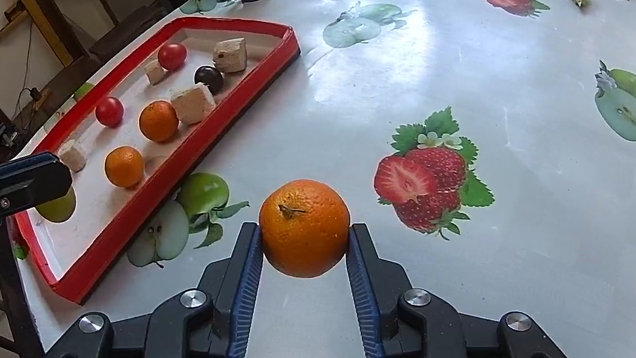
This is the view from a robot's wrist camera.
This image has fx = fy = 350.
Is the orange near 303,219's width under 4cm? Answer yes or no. Yes
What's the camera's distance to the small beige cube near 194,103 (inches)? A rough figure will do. 11in
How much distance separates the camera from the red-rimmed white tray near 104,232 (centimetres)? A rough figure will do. 20cm
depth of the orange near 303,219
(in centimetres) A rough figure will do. 11cm
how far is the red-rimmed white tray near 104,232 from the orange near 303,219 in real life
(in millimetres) 166mm
